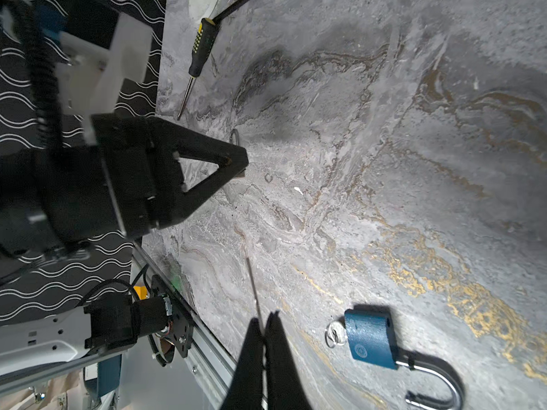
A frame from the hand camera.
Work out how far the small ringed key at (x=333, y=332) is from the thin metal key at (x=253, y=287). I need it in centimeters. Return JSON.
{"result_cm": 12}
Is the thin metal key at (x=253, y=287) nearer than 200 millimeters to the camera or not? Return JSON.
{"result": false}
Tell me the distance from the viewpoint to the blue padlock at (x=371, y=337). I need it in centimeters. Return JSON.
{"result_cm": 19}
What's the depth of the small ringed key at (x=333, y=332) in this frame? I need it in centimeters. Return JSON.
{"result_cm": 22}
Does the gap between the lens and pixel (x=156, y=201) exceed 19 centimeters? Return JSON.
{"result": false}
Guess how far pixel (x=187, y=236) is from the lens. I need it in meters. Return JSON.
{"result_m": 0.44}
